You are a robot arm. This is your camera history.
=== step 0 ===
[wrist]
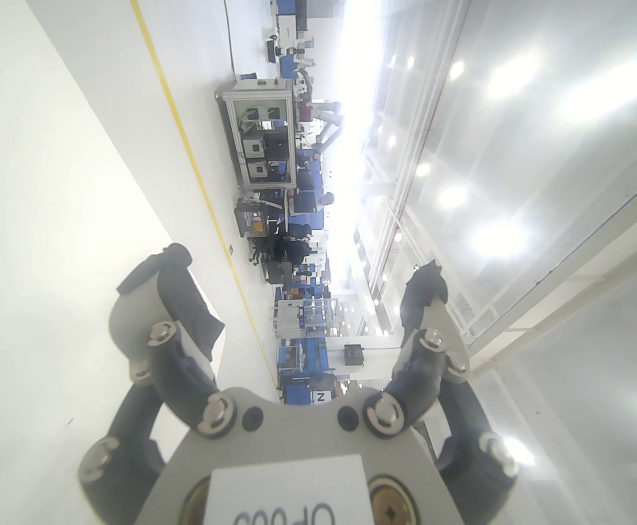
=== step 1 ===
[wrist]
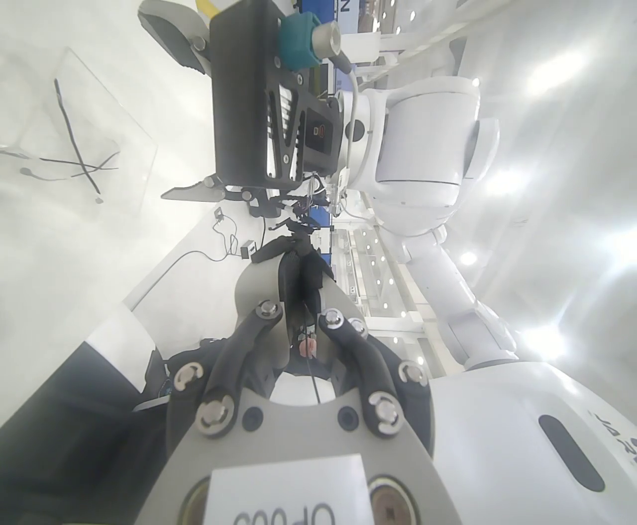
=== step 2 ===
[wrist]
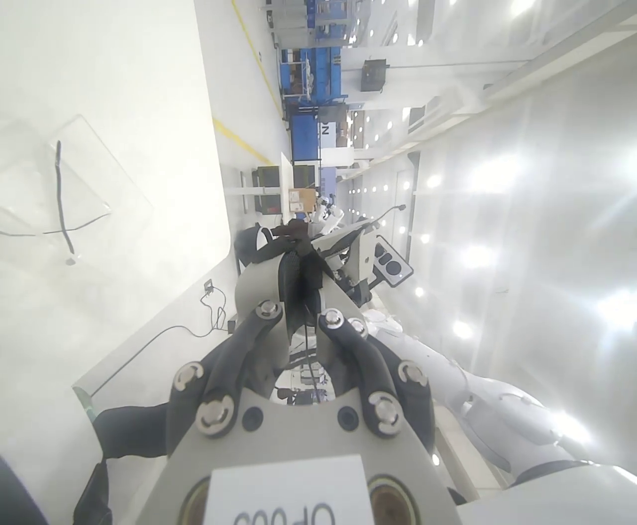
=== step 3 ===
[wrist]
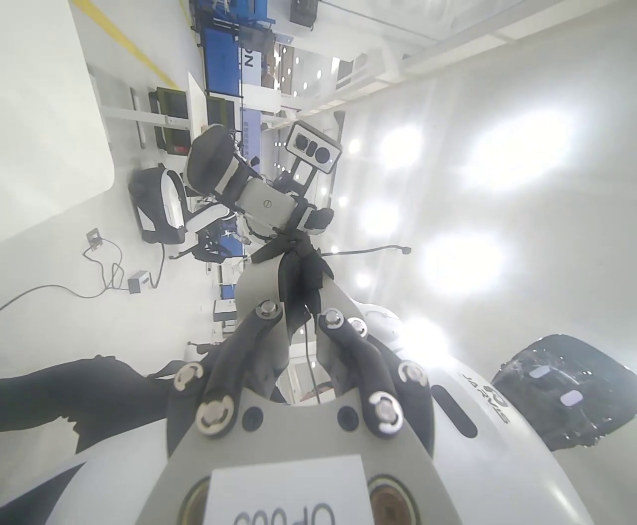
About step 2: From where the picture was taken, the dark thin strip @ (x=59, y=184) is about nineteen centimetres away.
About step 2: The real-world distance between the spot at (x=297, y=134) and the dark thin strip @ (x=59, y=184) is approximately five hundred eighty-six centimetres.
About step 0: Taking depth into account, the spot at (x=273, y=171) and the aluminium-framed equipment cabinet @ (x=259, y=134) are fifty-one centimetres apart.
